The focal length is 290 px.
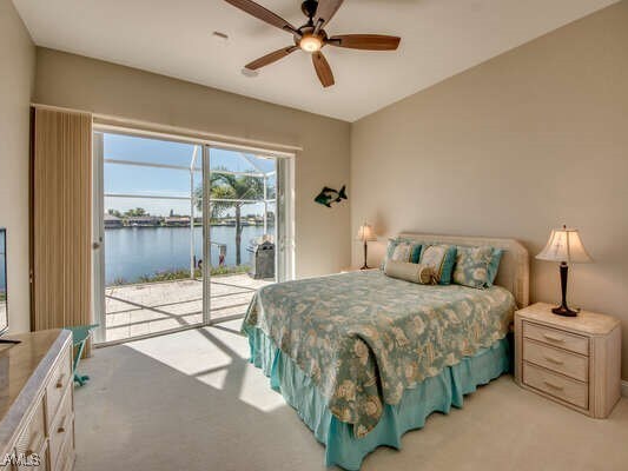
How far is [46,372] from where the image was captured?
1.10 meters

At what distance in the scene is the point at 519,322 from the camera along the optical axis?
2.24 m

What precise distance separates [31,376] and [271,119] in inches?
138

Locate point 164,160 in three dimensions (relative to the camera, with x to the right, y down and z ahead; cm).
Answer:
(-177, -89, 346)

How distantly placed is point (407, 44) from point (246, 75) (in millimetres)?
1587

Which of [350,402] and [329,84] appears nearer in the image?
[350,402]

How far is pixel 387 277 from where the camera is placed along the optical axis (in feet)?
9.98

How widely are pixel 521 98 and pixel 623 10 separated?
0.75 m

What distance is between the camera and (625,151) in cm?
209

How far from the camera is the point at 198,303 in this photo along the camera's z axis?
3.99 m

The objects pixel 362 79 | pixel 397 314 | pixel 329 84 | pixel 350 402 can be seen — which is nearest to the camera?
pixel 350 402

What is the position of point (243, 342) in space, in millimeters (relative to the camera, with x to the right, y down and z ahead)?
(-756, 1143, 3123)

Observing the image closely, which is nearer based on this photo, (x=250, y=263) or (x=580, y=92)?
(x=580, y=92)

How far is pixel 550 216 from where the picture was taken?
2.46m

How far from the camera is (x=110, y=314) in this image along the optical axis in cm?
364

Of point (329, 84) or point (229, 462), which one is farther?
point (329, 84)

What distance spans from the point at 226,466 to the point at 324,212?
3325mm

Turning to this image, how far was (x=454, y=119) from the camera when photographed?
10.4ft

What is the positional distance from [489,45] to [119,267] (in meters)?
4.36

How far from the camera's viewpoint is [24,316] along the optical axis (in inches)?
94.8

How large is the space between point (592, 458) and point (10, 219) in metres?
4.00

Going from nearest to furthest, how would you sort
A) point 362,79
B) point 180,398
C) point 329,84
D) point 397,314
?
point 397,314 → point 180,398 → point 329,84 → point 362,79

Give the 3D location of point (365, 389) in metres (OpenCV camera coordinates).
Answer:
(0.27, 0.81, 1.52)
